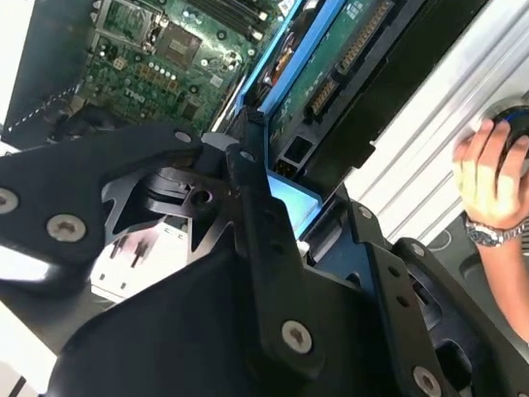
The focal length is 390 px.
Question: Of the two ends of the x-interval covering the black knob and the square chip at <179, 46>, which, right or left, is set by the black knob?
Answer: Right

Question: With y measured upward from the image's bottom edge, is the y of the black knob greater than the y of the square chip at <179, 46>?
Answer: No

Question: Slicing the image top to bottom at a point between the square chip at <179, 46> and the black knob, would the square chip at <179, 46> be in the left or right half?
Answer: Left

